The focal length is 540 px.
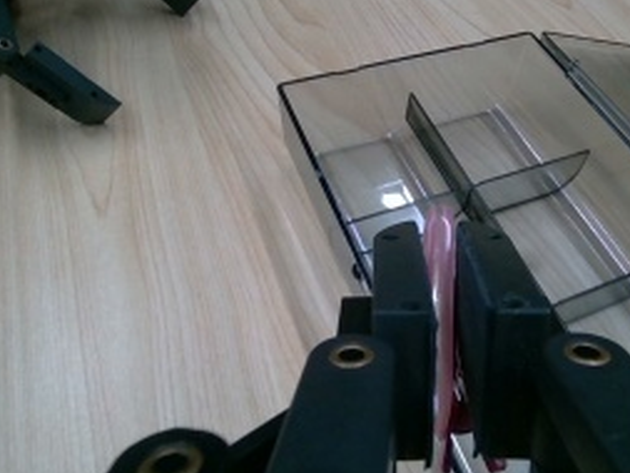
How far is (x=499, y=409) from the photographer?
73 millimetres

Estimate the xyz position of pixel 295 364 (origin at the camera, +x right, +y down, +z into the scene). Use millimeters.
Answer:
(-7, 47, 202)

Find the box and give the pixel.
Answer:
(302, 138)

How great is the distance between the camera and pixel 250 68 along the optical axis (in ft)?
0.976

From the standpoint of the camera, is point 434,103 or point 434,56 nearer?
point 434,56

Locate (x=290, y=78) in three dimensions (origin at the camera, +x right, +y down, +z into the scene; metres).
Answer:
(-0.012, -0.084, 0.292)

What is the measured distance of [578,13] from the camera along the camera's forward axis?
1.057 ft

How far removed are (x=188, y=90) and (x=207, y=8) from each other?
7.3 cm

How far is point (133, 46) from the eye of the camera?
0.310 m

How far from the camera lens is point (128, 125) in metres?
0.275

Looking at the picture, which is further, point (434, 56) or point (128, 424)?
point (434, 56)

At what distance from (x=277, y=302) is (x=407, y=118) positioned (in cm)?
10.9

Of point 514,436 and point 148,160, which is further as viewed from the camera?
point 148,160

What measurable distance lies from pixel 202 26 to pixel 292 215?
14.7 centimetres

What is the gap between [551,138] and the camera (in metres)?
0.260

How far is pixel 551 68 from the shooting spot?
0.234m

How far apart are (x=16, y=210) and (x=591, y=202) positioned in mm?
253

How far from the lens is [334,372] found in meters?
0.067
